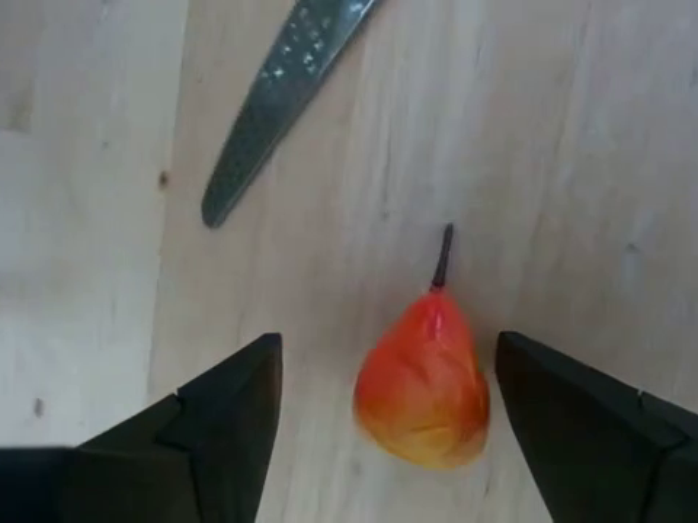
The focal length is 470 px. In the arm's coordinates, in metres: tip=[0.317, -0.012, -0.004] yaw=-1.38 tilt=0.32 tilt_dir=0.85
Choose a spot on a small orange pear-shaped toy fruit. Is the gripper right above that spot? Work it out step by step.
Small orange pear-shaped toy fruit: at (425, 381)
Going straight down, the gripper lands at: (388, 348)
Offset right in the picture ≈ 0.009 m
Offset up in the picture ≈ 0.000 m
Picture right, in the arm's axes = (cos(yaw), sin(yaw)) = (cos(-1.38), sin(-1.38)) = (0.190, -0.982)
Picture up, in the arm's axes = (-sin(yaw), cos(yaw)) = (0.982, 0.190)
Move = offset right × picture right + offset up × picture up = 0.009 × (0.190, -0.982) + 0.000 × (0.982, 0.190) = (0.002, -0.009) m
Target = tip + move = (0.317, -0.012) + (0.002, -0.009) = (0.319, -0.021) m
Distance to move = √(0.002² + (-0.009)²) = 0.009 m
Lined up (within 0.02 m)? 0.009 < 0.02, so yes
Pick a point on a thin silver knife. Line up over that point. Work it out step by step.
Thin silver knife: at (272, 102)
Going straight down, the gripper lands at: (388, 348)
Offset right in the picture ≈ -0.028 m
Offset up in the picture ≈ 0.057 m
Picture right, in the arm's axes = (cos(yaw), sin(yaw)) = (cos(-1.38), sin(-1.38)) = (0.190, -0.982)
Picture up, in the arm's axes = (-sin(yaw), cos(yaw)) = (0.982, 0.190)
Move = offset right × picture right + offset up × picture up = -0.028 × (0.190, -0.982) + 0.057 × (0.982, 0.190) = (0.051, 0.038) m
Target = tip + move = (0.317, -0.012) + (0.051, 0.038) = (0.368, 0.026) m
Distance to move = √(0.051² + 0.038²) = 0.064 m
Lined up already (within 0.02 m)? 0.064 ≥ 0.02, so no
